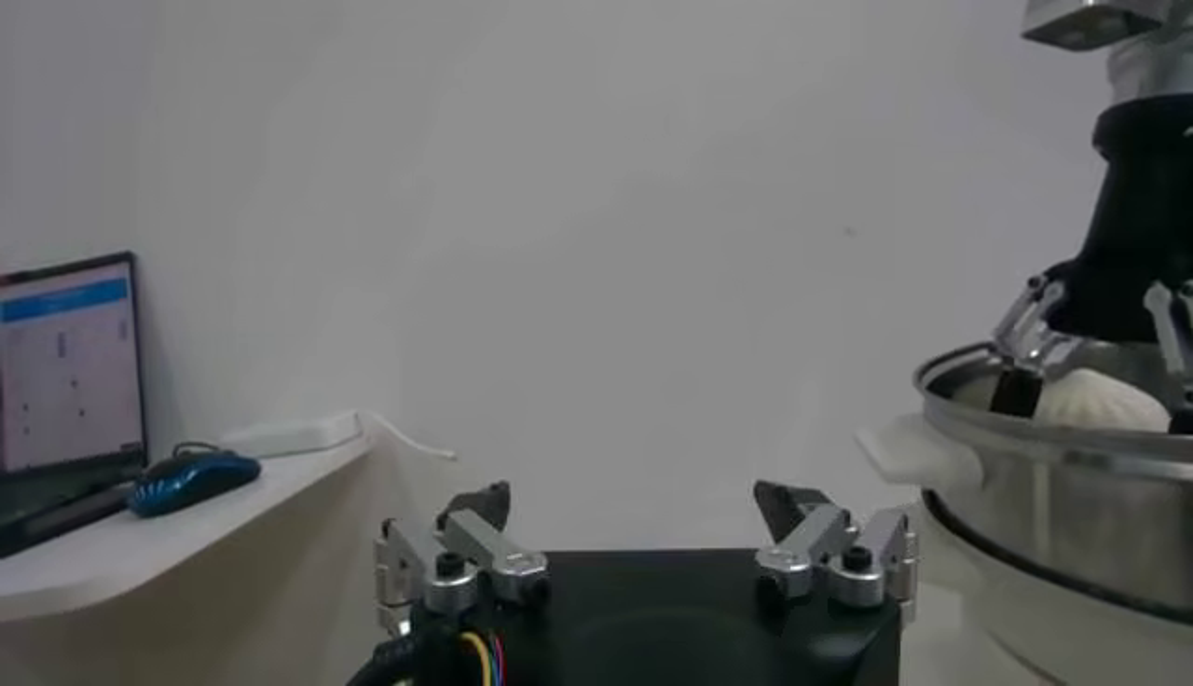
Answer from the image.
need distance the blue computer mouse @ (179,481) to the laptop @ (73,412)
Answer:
About 356 mm.
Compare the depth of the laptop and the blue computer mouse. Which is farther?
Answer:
The laptop.
